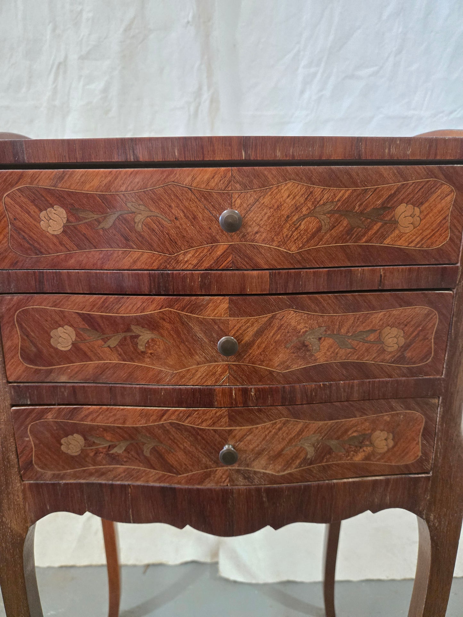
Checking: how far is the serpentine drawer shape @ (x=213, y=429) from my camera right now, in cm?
41.0
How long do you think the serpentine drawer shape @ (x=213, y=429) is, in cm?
32.0
